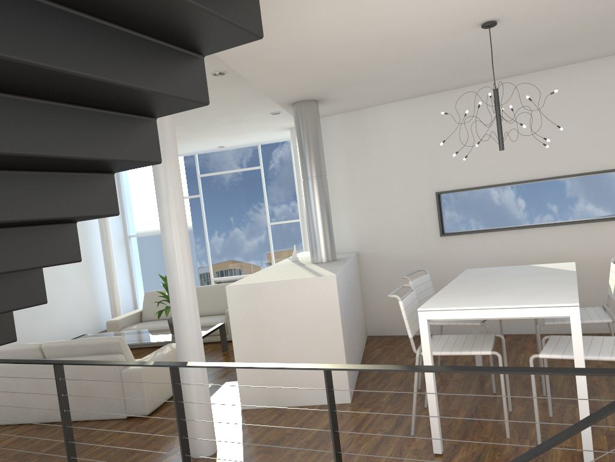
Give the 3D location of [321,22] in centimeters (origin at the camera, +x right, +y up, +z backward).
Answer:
(7, 112, -269)

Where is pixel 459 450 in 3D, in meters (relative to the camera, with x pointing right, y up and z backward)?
(0.75, -1.02, -2.63)

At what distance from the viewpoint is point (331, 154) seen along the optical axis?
208 inches

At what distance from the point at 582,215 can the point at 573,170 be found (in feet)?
1.28

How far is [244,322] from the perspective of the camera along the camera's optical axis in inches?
140

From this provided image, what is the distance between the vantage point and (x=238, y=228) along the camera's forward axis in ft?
26.7

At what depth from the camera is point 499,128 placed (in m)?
3.03

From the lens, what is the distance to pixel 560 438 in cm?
141

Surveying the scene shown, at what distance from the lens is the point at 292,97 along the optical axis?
426 cm

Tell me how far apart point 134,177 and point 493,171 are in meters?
5.75

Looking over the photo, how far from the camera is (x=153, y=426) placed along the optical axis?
11.4 feet

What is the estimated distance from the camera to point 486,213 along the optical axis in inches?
188

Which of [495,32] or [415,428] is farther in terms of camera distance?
[495,32]

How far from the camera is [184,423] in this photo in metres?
2.18

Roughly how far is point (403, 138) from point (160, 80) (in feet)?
11.8

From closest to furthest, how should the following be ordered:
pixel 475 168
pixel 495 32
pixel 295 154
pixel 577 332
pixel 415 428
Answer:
pixel 577 332 → pixel 415 428 → pixel 495 32 → pixel 475 168 → pixel 295 154

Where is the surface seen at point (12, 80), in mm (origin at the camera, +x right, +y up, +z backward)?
(-742, 413, -1338)

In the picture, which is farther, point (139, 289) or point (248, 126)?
point (139, 289)

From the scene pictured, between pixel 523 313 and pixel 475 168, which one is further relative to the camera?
pixel 475 168

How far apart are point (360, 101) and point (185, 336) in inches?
110

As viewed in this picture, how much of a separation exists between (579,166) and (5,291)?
13.6 feet

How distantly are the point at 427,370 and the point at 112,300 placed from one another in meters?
6.55

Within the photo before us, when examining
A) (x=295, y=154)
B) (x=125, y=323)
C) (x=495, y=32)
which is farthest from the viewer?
(x=295, y=154)
